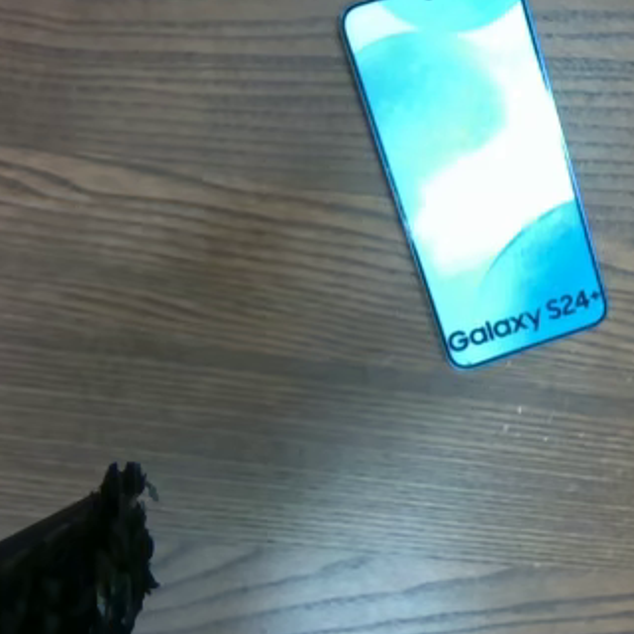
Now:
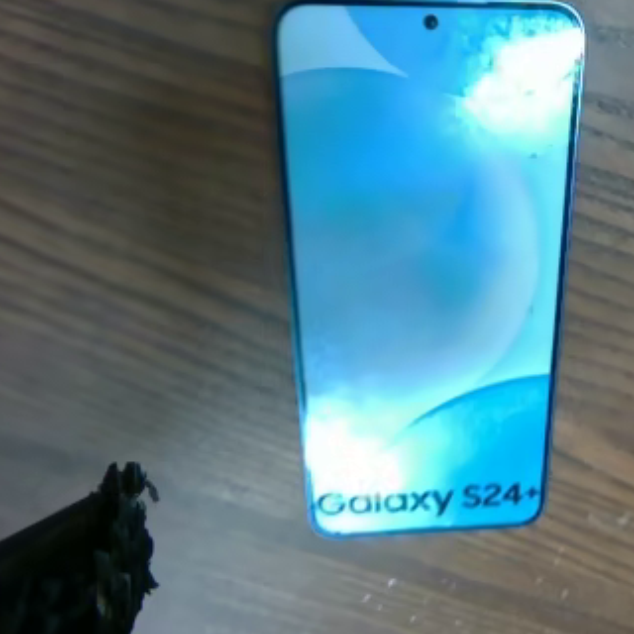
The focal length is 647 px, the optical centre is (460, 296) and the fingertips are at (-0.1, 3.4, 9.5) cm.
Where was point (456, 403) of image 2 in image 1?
[517, 239]
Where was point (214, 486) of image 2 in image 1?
[376, 357]
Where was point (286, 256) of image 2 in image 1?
[383, 169]
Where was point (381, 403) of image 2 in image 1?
[469, 253]
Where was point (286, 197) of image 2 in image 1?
[373, 129]
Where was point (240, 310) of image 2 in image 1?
[363, 215]
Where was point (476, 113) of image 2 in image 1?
[471, 39]
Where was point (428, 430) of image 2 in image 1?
[505, 266]
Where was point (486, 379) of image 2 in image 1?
[530, 218]
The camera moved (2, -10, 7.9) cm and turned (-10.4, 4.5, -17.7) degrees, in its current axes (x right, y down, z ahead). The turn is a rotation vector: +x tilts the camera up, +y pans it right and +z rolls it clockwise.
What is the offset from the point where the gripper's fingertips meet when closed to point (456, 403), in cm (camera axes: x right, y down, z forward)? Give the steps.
Match in image 1: (517, 239)
Lens distortion: small
Without the rotation = (517, 239) rotated by (10.4, -4.5, 17.7) degrees = (501, 133)
Shift in y = 133 - 403 = -270 px
Pixels from centre = 133 - 296 = -163 px
Depth = (focal length × move down - pixels from centre × move ahead) / shift = (647 × (-10) - (-163) × 7.9) / (-270) = (-6470 - (-1287.7)) / (-270) = -5182.3 / (-270) = 19.2 cm
Right of the camera = (x - centre x) × depth / focal length = (456 - 460) × 19.2 / 647 = -0.1 cm
Down from the camera = (y - centre y) × depth / focal length = (403 - 296) × 19.2 / 647 = 3.2 cm
Offset = (right, down, depth) - fingertips = (-0.1, 3.2, 19.2) - (-0.1, 3.4, 9.5) = (0.0, -0.2, 9.7) cm
Between the fingers? no
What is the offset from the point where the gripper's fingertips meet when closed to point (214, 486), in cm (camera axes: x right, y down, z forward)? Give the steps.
Match in image 1: (376, 357)
Lens distortion: small
Without the rotation = (376, 357) rotated by (10.4, -4.5, 17.7) degrees = (327, 204)
Shift in y = 204 - 486 = -282 px
Pixels from centre = 204 - 296 = -92 px
Depth = (focal length × move down - pixels from centre × move ahead) / shift = (647 × (-10) - (-92) × 7.9) / (-282) = (-6470 - (-726.8)) / (-282) = -5743.2 / (-282) = 20.4 cm
Right of the camera = (x - centre x) × depth / focal length = (214 - 460) × 20.4 / 647 = -7.8 cm
Down from the camera = (y - centre y) × depth / focal length = (486 - 296) × 20.4 / 647 = 6.0 cm
Offset = (right, down, depth) - fingertips = (-7.8, 6.0, 20.4) - (-0.1, 3.4, 9.5) = (-7.7, 2.6, 10.9) cm
Between the fingers? no
